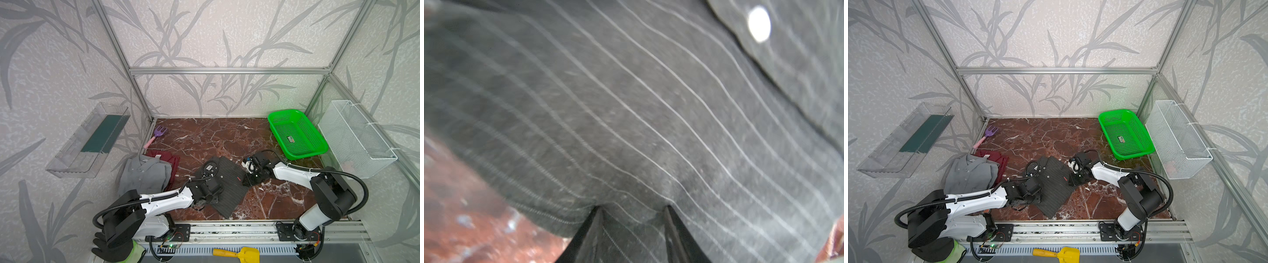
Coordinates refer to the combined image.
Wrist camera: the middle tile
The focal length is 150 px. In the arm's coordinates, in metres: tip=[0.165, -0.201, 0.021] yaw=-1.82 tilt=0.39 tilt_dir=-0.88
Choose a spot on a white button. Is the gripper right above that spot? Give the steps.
White button: pixel (759, 24)
Going straight down, the gripper lands at: (631, 213)
Gap right in the picture: about 0.076 m
Gap up in the picture: about 0.110 m
Picture right, in the arm's axes = (cos(yaw), sin(yaw)) = (cos(-1.82), sin(-1.82)) = (-0.247, -0.969)
Picture up, in the arm's axes = (-sin(yaw), cos(yaw)) = (0.969, -0.247)
Move = gap right * picture right + gap up * picture up = 0.076 * (-0.247, -0.969) + 0.110 * (0.969, -0.247) = (0.088, -0.101) m
Target = tip + move = (0.165, -0.201) + (0.088, -0.101) = (0.253, -0.302) m
Distance to move = sqrt(0.088^2 + (-0.101)^2) = 0.134 m
Lined up (within 0.02 m)? 0.134 >= 0.02, so no
